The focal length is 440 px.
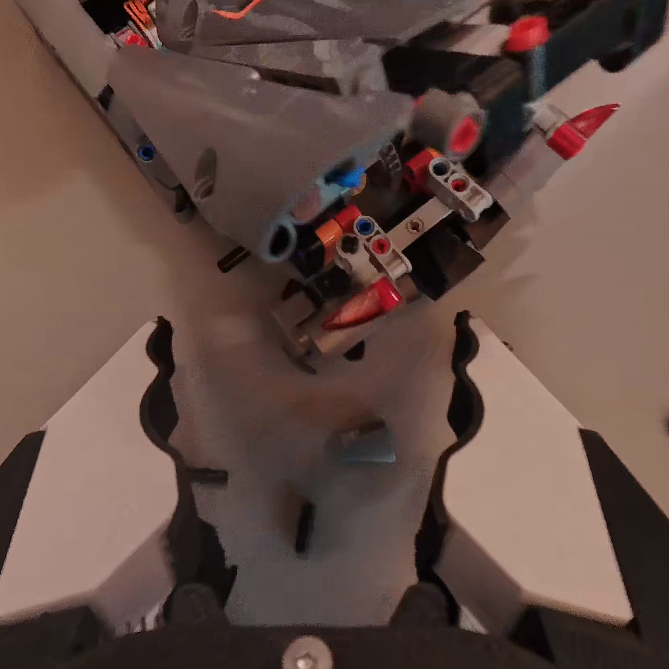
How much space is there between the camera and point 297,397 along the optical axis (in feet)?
0.538

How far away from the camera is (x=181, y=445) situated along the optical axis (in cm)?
15.8

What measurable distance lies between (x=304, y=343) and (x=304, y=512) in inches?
2.44

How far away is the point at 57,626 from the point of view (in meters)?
0.052

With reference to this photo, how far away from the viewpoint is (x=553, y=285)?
0.177 meters

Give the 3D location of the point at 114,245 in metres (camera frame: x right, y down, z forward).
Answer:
(-0.087, -0.034, 0.172)

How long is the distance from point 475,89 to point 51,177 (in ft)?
0.571

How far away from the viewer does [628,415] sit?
16.8 cm

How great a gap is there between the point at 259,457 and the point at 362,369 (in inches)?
1.97

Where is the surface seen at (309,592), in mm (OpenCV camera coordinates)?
(-9, 91, 151)

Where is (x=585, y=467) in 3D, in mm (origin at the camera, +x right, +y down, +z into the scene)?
(44, 24, 81)

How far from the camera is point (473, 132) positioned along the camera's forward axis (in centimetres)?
6.8

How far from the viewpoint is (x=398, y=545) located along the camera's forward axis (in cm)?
15.5

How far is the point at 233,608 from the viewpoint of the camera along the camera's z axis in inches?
5.83

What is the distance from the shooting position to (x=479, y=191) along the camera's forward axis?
0.131 meters

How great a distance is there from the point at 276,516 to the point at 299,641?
11.1cm
